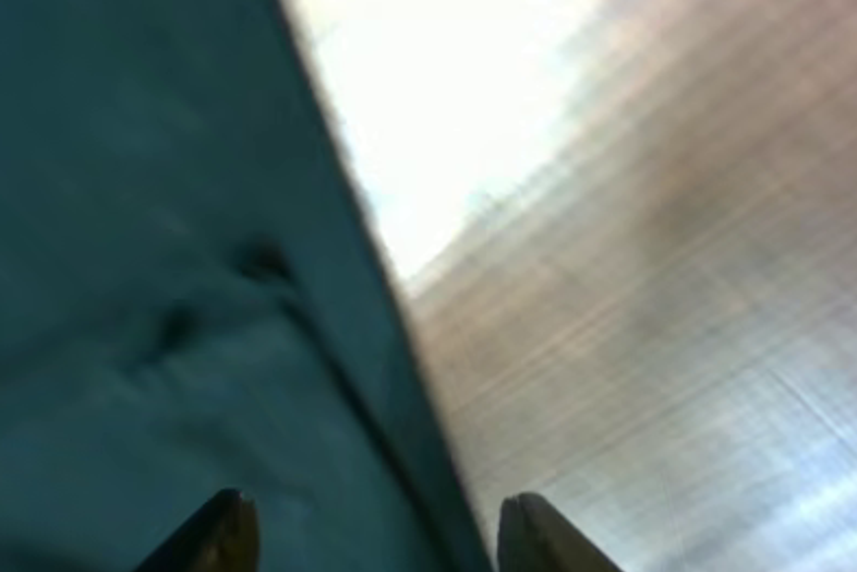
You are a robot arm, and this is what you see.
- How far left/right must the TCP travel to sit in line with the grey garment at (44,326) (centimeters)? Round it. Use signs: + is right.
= -8
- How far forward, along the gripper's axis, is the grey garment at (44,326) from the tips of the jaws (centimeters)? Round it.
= 7
